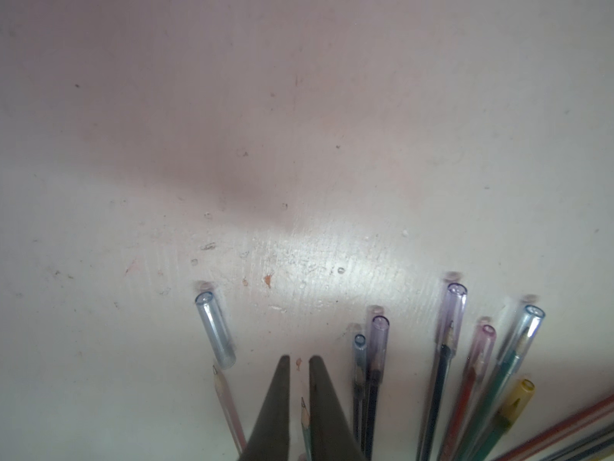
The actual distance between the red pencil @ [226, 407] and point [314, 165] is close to 16.6 centimeters.
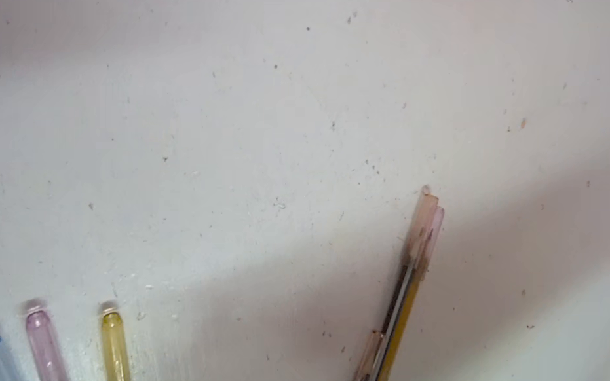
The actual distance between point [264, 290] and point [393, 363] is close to 12.0 centimeters.
